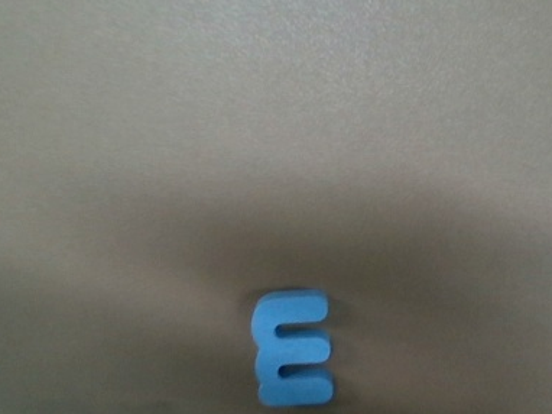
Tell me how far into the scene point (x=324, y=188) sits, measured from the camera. From the lens, point (x=324, y=188) is about 17.2 cm away.
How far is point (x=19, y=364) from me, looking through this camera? Point (x=19, y=364) sits 19.1 cm from the camera.
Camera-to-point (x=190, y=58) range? Point (x=190, y=58) is at a depth of 17.0 cm.
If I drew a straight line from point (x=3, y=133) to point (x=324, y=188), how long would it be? From point (x=3, y=133) to point (x=324, y=188) it is 9.9 cm.
